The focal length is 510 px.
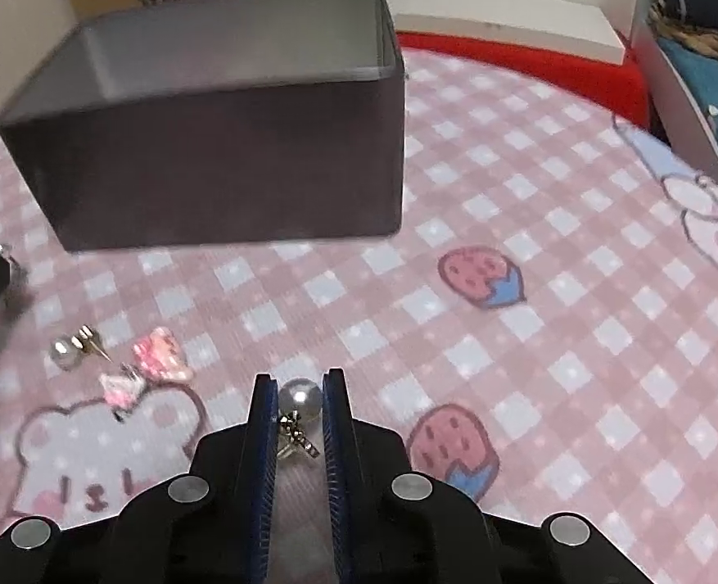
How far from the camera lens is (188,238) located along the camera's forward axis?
0.603 ft

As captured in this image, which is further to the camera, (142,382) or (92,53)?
(92,53)

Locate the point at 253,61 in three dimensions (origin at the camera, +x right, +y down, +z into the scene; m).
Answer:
(-0.048, -0.110, 0.219)

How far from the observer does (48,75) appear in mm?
168

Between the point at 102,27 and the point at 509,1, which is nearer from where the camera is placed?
the point at 102,27

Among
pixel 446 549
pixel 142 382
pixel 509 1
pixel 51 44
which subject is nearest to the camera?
pixel 446 549

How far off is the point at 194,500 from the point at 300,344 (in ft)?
0.29

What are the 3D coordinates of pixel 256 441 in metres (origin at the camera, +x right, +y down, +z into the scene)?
(-0.019, 0.029, 0.092)

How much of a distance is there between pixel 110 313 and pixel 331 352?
0.270 ft

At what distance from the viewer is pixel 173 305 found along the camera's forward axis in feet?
0.56

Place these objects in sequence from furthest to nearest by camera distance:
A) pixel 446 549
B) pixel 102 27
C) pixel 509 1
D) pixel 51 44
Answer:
pixel 509 1
pixel 51 44
pixel 102 27
pixel 446 549

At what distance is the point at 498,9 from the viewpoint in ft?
3.59

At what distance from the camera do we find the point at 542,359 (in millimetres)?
155

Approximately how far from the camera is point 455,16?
104.8 cm

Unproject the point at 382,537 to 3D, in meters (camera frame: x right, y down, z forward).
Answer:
(0.005, 0.039, 0.073)

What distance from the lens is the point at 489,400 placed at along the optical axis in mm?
147

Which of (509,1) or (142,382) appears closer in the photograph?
(142,382)

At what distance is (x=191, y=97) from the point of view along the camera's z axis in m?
0.14

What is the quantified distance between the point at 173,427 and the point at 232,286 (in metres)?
0.06

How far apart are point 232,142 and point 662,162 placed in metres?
0.20

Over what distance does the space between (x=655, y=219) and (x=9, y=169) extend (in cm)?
33.0

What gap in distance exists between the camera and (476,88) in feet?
0.83

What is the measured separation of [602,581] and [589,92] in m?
1.23
